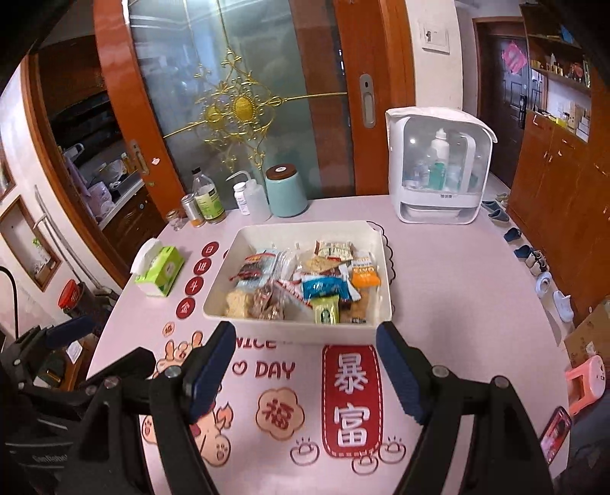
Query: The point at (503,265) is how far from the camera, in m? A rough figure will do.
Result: 0.42 m
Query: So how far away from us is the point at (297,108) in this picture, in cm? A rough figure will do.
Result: 56 cm
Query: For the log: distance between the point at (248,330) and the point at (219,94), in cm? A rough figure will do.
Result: 64 cm
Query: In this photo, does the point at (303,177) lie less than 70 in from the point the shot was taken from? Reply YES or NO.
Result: YES
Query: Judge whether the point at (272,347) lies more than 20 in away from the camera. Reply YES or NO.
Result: NO
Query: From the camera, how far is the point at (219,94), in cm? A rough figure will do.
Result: 51 cm
